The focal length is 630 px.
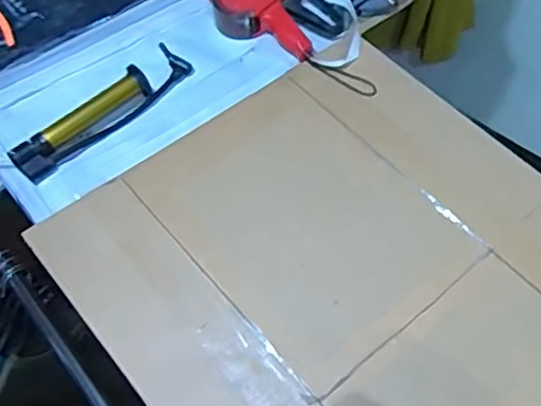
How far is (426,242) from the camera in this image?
2.298 ft

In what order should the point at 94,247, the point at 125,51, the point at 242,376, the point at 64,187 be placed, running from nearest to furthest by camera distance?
the point at 242,376 < the point at 94,247 < the point at 64,187 < the point at 125,51

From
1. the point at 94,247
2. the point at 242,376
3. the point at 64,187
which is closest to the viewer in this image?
the point at 242,376

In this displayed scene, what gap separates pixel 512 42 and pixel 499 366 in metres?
1.440

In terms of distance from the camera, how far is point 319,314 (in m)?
0.656

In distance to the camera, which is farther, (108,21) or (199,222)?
(108,21)

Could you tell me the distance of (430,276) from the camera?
67.3cm

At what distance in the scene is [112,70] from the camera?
85.8cm

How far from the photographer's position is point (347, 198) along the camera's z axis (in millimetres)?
738

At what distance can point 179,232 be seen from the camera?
0.709 meters

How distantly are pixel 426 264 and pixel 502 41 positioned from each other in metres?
1.389

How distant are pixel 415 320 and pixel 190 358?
23.4 cm

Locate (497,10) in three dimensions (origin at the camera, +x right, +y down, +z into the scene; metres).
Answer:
(0.661, -0.560, 1.826)

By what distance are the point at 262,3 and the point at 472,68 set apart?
119.9 centimetres

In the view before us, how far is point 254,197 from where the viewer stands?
29.00 inches

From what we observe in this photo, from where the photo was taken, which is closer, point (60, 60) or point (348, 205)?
point (348, 205)

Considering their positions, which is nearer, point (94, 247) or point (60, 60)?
point (94, 247)

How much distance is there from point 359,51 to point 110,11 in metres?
0.372

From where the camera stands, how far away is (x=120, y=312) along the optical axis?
0.654 metres

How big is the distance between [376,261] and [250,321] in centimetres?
15.4

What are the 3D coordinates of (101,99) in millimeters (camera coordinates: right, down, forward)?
(-210, -128, 822)

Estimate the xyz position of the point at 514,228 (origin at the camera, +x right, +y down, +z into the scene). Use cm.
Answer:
(28.0, 3.0, 70.4)

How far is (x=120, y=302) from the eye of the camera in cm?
66.0
